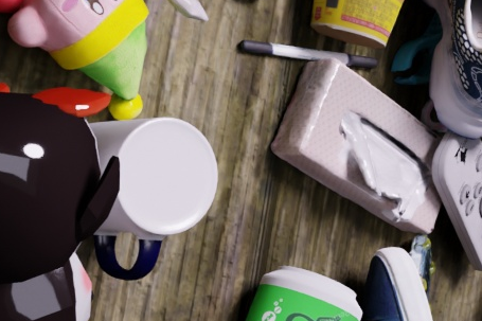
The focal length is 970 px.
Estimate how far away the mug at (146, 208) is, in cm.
67.9
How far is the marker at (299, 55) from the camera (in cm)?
84.8
